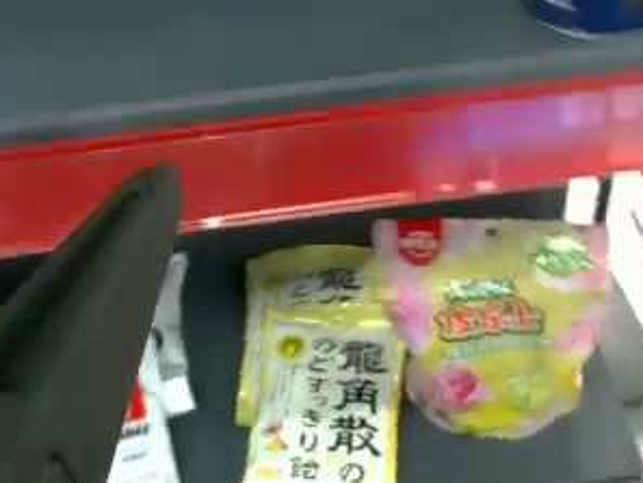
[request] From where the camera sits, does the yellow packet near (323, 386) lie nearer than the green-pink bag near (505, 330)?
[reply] No.
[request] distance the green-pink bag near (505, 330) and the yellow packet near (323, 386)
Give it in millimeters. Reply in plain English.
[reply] The distance separating the green-pink bag near (505, 330) and the yellow packet near (323, 386) is roughly 175 millimeters.
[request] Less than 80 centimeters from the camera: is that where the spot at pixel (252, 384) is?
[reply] Yes.
